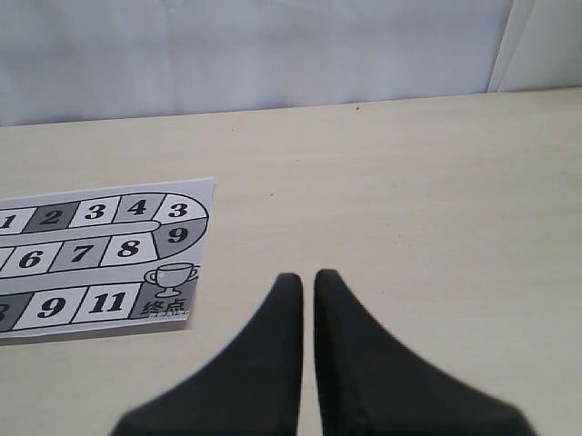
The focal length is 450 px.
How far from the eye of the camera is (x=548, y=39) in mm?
625

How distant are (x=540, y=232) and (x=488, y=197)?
0.210 feet

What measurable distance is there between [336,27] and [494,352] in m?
0.462

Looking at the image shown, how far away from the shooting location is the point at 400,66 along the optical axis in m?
0.649

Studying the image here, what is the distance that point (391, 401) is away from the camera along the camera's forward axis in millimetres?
58

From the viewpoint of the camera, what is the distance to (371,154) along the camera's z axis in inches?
21.63

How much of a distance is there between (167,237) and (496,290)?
29.9cm

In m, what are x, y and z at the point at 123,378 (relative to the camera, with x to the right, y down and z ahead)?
(-0.117, 0.125, 0.316)

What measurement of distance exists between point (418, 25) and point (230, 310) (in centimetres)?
46.9

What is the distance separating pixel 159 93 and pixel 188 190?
0.762 feet

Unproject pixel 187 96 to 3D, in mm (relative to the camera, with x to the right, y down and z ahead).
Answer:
(-153, -154, 674)

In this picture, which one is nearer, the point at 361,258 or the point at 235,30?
the point at 361,258

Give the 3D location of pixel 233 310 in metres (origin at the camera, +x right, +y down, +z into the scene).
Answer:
(-0.045, 0.089, 0.360)

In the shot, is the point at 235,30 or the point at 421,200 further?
the point at 235,30

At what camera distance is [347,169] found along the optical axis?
52.5 centimetres

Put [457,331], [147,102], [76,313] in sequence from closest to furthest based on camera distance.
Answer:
[457,331] < [76,313] < [147,102]

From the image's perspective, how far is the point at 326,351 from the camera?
8.8 cm

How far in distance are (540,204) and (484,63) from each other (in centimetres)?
28.6

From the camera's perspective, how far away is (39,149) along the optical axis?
62.3 centimetres

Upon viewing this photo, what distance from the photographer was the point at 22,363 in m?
0.332

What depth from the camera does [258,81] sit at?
66.0 cm

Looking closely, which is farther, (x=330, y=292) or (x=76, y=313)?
(x=76, y=313)

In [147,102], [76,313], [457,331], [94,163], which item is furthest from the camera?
[147,102]
